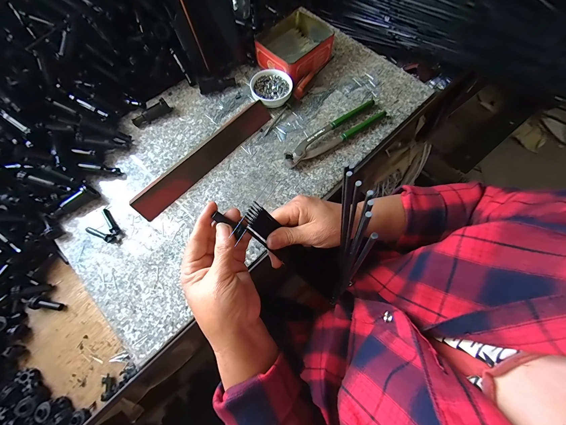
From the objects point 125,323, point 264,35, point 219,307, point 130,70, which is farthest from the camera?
point 264,35

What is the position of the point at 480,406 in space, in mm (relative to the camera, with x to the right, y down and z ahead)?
(118, 116, 146)

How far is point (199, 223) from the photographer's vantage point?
0.25m

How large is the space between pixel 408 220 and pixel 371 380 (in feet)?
0.61

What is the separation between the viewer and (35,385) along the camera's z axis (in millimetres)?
296

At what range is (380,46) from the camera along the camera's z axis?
1.680ft

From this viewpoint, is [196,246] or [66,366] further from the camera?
[66,366]

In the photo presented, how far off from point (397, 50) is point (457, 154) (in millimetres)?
1039

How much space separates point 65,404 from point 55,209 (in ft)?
0.84

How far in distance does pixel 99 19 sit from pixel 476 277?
62.2 cm

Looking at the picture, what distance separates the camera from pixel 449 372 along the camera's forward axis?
6.59 inches

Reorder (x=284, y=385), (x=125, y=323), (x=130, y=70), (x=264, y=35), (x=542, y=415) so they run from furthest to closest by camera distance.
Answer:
1. (x=264, y=35)
2. (x=130, y=70)
3. (x=125, y=323)
4. (x=284, y=385)
5. (x=542, y=415)

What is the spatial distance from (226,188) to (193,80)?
23.6 cm

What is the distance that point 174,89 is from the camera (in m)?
0.46

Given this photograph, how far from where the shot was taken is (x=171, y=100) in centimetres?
44.8

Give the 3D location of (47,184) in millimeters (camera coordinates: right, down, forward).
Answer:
(-340, -41, 350)

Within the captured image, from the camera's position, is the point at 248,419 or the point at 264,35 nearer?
the point at 248,419

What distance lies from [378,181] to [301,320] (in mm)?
635

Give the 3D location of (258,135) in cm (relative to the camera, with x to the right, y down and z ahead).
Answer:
(-4.1, -13.2, 41.6)

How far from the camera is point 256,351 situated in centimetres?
23.6

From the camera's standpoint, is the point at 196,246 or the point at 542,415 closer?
the point at 542,415

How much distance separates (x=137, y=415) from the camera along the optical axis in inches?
21.96

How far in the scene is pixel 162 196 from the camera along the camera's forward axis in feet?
1.18
